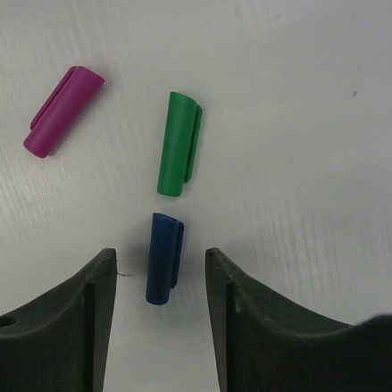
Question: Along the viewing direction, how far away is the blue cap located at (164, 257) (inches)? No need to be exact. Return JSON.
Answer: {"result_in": 6}

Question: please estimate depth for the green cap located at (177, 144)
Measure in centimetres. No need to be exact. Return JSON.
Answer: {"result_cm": 14}

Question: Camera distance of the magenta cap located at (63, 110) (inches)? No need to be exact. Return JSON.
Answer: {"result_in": 6}

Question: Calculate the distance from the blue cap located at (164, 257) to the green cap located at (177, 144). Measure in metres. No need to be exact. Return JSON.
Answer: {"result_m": 0.05}

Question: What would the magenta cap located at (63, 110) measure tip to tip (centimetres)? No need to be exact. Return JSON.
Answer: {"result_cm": 4}

